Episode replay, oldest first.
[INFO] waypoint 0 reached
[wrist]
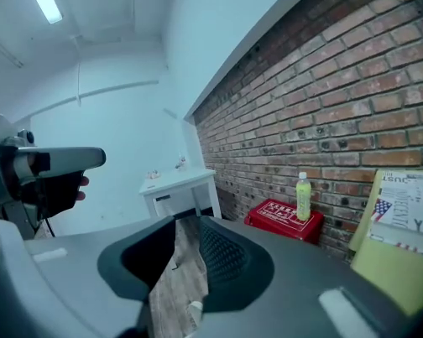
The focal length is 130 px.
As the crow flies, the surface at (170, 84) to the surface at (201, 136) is 0.94 metres.
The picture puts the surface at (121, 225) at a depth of 1.43 metres.
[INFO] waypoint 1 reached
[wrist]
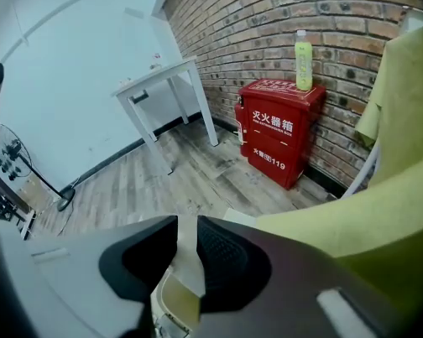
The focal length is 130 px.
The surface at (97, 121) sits 1.07 metres from the camera.
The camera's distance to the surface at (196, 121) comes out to 1.59 metres.
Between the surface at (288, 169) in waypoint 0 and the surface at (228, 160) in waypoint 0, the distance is 0.58 metres.
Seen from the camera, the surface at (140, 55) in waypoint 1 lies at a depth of 0.92 metres.
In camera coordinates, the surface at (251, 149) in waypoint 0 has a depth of 0.86 metres.
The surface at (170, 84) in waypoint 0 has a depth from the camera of 1.53 metres.
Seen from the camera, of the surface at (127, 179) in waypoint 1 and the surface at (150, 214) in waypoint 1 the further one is the surface at (127, 179) in waypoint 1.
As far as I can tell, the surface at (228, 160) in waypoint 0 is 1.16 metres from the camera.
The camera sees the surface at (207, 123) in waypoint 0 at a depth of 1.32 metres.
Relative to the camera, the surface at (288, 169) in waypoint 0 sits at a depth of 0.65 metres.
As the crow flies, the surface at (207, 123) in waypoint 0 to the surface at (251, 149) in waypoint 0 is 0.65 metres.
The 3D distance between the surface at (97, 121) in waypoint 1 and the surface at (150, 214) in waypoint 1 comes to 1.30 metres.
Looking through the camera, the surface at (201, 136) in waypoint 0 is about 1.55 metres away.
